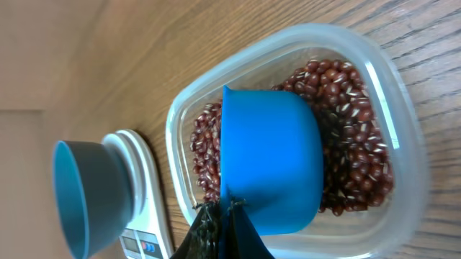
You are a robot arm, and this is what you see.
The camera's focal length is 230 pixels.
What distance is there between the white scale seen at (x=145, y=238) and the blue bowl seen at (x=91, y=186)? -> It comes to 0.129m.
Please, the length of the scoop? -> It's 0.071m long.
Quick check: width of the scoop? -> 0.047m, roughly.
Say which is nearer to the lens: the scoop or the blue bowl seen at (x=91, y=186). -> The scoop, by the look of it.
